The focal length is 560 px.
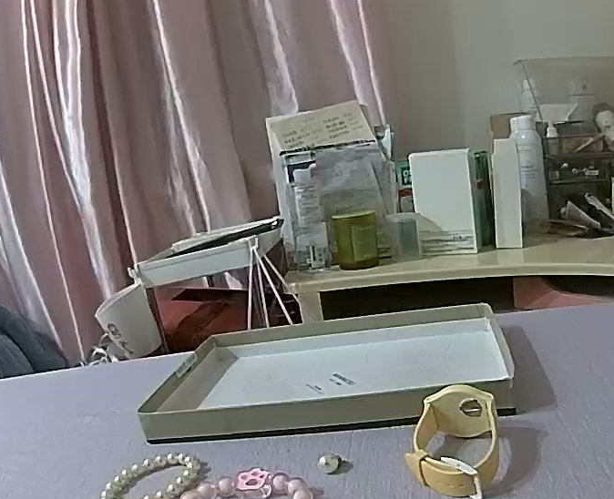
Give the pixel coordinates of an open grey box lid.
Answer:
(332, 374)

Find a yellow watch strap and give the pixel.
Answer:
[455,444]

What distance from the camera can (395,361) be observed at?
502mm

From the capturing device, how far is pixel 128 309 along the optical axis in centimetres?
87.5

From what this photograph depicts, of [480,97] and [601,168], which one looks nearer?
[601,168]

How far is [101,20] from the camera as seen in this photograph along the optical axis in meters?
1.208

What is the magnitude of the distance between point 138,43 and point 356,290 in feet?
2.693

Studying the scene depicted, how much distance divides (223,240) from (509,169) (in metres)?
0.513

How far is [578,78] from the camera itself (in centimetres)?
116.3

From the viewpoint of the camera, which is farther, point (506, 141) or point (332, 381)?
point (506, 141)

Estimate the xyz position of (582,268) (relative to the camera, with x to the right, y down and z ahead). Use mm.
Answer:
(424, 15, 801)

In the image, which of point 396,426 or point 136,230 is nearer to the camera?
point 396,426

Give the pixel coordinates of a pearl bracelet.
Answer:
(150, 483)

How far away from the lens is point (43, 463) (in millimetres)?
427

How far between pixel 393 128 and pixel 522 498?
3.337 feet

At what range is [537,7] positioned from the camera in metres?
1.183

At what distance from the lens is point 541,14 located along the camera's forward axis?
1185 mm

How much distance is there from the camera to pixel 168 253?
1083mm

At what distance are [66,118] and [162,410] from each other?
0.982 meters

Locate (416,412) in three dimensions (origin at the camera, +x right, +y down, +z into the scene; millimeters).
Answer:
(76, 113, 375)
